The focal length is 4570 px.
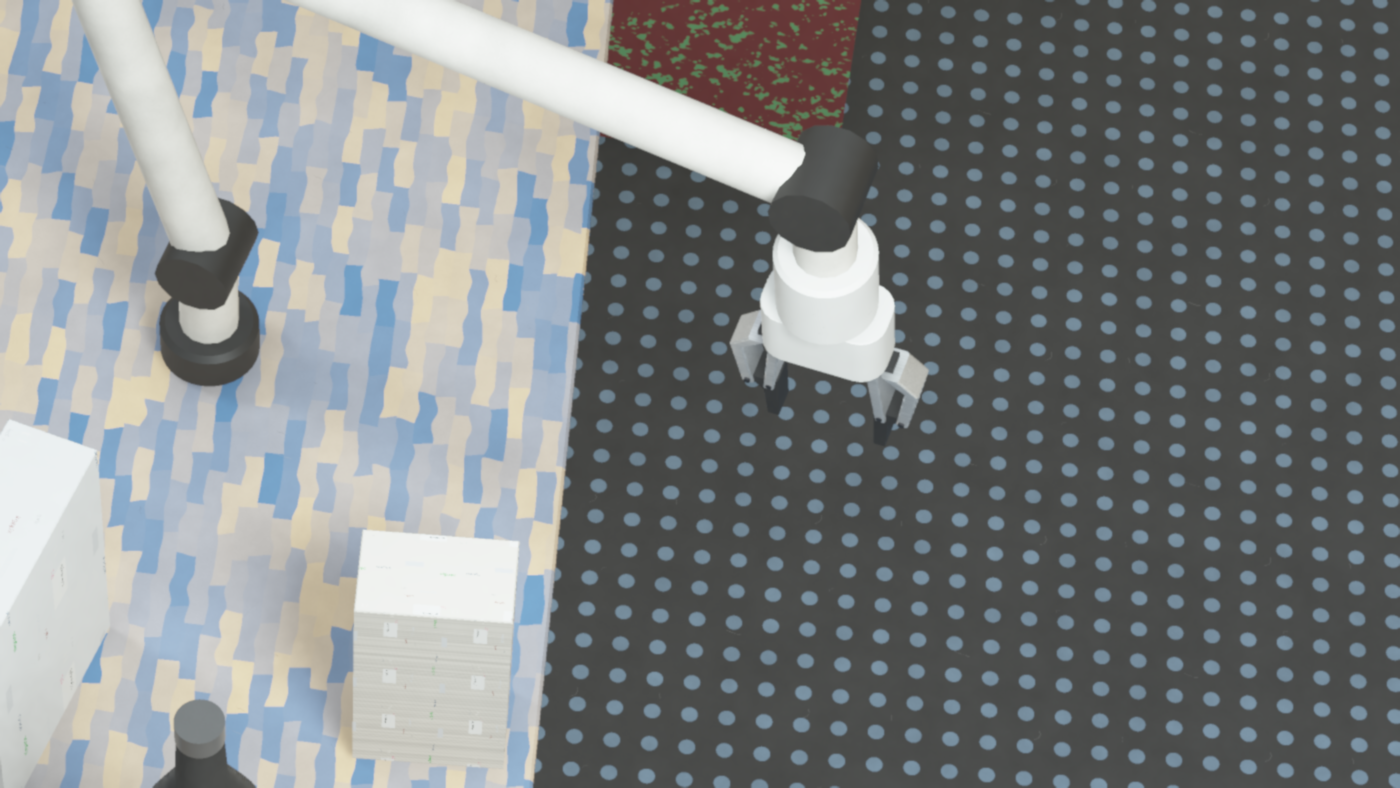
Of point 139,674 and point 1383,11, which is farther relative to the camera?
point 1383,11

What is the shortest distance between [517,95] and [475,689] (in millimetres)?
399

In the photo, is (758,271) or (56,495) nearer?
(56,495)

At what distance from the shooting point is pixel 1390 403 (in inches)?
158.19

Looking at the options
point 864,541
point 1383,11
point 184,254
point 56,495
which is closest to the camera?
point 56,495

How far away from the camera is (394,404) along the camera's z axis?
315.5 centimetres

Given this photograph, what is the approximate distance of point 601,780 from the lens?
374.9 cm

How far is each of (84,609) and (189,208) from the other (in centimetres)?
27.4

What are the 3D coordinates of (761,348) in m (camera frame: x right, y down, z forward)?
(0.040, -0.030, 2.968)

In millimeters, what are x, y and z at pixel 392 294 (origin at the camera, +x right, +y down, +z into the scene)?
(-216, -70, 3207)

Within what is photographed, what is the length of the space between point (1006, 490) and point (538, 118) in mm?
792

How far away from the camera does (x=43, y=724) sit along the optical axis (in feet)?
9.708

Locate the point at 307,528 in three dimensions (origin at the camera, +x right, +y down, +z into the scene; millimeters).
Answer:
(-266, 91, 3093)

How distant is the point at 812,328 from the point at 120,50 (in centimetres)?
47.5

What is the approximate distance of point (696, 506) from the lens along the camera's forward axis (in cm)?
390.7

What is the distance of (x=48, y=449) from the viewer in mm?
2862

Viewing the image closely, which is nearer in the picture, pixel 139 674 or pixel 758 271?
pixel 139 674

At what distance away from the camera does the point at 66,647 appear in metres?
2.950

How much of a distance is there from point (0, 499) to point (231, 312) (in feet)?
1.061

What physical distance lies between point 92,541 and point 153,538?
15.6 centimetres

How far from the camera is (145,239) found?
10.564ft

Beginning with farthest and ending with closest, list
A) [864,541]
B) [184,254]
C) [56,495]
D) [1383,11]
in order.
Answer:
[1383,11]
[864,541]
[184,254]
[56,495]

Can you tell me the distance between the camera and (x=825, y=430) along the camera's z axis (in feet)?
12.995
